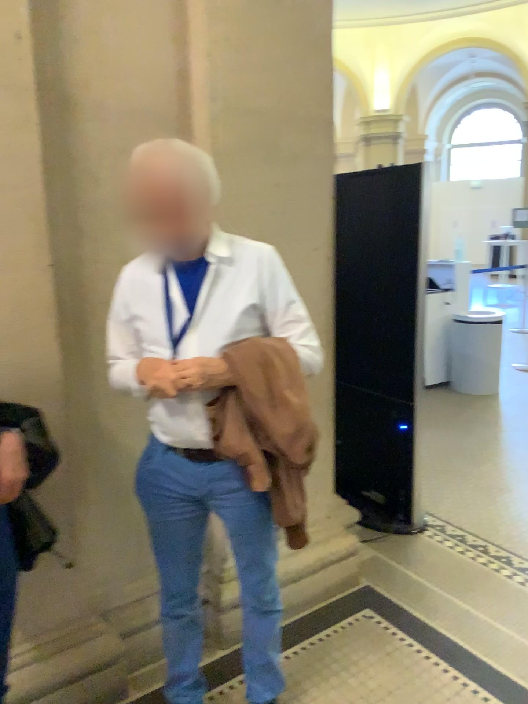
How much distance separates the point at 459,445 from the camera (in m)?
4.14

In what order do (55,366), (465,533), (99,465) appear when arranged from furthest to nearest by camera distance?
(465,533) → (99,465) → (55,366)

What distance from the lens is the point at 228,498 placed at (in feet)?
5.13

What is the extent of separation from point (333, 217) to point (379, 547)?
1.60m

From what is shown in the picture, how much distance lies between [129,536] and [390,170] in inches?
79.5

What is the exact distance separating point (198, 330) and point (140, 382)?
196mm

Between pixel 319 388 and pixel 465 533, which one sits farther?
pixel 465 533

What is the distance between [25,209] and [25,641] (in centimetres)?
131

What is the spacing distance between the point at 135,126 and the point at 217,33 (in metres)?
0.41

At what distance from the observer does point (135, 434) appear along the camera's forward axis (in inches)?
82.1

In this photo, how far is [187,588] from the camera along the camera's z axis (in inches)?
68.0

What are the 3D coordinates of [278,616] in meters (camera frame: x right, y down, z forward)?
(0.04, 0.92, 2.03)

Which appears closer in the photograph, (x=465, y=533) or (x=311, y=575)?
(x=311, y=575)

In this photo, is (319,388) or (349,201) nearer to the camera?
(319,388)

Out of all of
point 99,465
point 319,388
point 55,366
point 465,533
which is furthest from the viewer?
point 465,533

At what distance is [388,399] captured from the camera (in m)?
3.03

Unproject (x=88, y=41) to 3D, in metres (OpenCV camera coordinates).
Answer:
(-0.54, -0.93, 1.77)

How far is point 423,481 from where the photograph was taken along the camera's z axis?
3592mm

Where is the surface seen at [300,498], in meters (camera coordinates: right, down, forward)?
(0.09, 0.38, 1.50)

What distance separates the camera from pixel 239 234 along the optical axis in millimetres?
2070

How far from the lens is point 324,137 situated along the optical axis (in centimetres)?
224

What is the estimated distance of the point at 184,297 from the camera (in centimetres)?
151

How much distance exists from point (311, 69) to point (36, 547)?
185cm
